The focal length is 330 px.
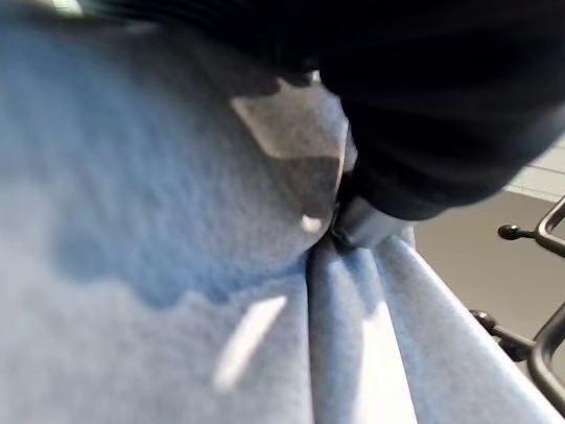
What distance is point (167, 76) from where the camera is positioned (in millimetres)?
62

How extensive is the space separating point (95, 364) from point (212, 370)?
0.80 inches

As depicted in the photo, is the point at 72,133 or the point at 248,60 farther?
the point at 248,60

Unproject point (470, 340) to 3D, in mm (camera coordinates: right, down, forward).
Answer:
(50, 35, 87)

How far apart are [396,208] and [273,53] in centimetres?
4.8

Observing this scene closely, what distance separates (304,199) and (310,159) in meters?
0.011

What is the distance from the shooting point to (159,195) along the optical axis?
0.204 ft

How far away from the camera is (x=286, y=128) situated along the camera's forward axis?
8.5 cm

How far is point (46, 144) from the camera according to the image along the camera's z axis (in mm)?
48

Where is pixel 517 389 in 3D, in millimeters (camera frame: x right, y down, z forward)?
(60, 45, 82)

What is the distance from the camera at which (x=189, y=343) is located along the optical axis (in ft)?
0.200

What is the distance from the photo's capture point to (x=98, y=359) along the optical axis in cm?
5.1

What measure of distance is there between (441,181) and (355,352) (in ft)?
0.144

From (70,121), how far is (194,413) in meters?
0.053

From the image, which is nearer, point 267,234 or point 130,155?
point 130,155

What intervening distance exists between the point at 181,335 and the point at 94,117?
0.134ft

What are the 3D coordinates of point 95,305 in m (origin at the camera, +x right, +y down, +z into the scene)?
(-0.031, 0.015, 0.052)

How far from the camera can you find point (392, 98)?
2.47 inches

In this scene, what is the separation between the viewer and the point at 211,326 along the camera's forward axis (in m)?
0.065

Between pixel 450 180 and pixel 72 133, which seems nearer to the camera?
pixel 72 133

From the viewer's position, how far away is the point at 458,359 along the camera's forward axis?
0.085 m
